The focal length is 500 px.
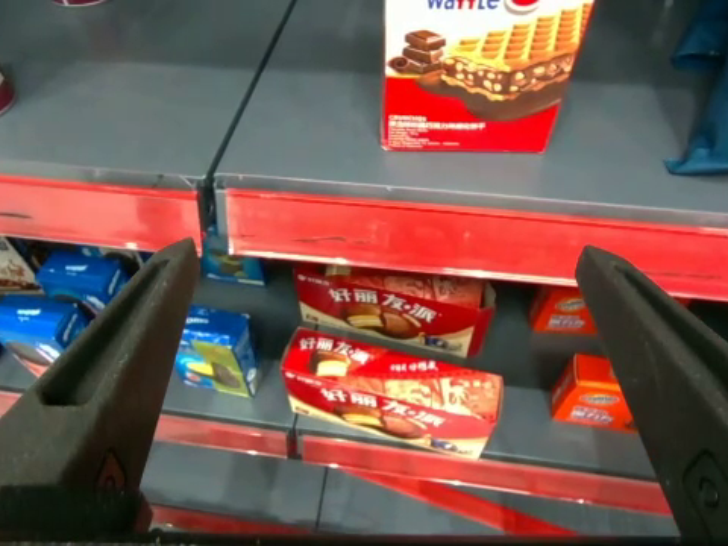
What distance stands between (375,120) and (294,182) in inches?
2.95

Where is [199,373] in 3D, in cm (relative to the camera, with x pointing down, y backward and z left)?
(12.6, -61.4, 20.5)

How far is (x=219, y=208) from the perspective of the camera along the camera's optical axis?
0.294 meters

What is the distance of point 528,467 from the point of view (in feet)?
1.890

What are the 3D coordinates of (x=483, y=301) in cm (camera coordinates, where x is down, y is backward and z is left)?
(3.4, -59.5, -14.3)

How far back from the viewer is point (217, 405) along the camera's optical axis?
2.065 feet

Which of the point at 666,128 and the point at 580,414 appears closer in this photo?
the point at 666,128

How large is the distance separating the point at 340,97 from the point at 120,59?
18.5 centimetres

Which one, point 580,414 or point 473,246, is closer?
point 473,246

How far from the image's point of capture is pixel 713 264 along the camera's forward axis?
0.269 m

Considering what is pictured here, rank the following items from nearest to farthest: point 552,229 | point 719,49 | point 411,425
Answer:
1. point 552,229
2. point 719,49
3. point 411,425

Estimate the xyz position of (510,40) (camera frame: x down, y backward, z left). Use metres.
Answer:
(-0.117, -0.247, -0.073)

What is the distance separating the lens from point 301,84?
35.2 cm

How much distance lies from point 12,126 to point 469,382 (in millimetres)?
453

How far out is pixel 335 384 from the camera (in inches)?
21.03

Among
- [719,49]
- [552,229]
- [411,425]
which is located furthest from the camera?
[411,425]

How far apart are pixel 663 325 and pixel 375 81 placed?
299 mm

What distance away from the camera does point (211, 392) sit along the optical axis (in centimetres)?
64.0

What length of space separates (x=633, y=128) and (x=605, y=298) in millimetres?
252

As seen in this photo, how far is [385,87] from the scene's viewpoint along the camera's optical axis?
0.270 metres

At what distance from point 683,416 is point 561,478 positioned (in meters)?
0.566

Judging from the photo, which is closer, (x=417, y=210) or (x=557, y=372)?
(x=417, y=210)

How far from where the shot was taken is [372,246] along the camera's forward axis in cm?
29.1
